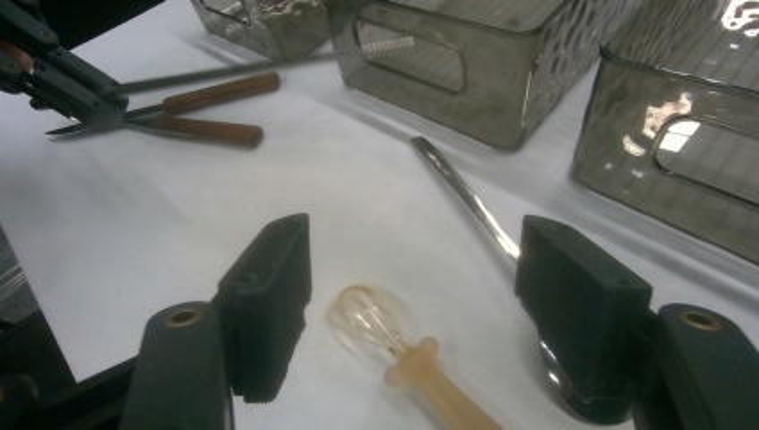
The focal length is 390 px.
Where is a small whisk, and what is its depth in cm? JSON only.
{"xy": [362, 316], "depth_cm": 18.8}
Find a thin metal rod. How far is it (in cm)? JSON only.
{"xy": [423, 146], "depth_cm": 24.6}
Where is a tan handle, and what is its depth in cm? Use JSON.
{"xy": [260, 85], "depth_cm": 31.2}
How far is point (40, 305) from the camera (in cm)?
22.4
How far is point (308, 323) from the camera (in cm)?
19.0
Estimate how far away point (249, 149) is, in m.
0.277
